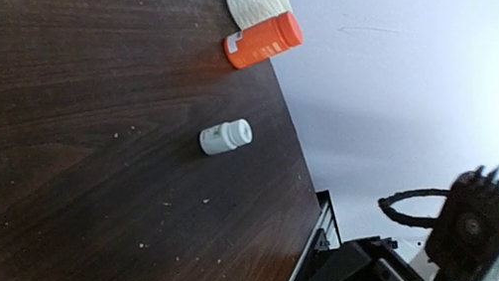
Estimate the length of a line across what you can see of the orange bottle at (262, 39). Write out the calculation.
True size ≈ 4.8 cm
Edges: (256, 25), (269, 56)
Size in the image = √((269 − 256)² + (56 − 25)²) = 34 px
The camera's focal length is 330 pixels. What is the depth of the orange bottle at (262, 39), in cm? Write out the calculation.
Depth = focal length × true size / size in the image = 330 × 4.8 / 34 = 46.6 cm
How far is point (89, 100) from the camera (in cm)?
24.6
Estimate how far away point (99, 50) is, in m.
0.266
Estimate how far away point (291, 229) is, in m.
0.512
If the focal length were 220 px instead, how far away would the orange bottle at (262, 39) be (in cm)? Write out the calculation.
Depth = focal length × true size / size in the image = 220 × 4.8 / 34 = 31.1 cm
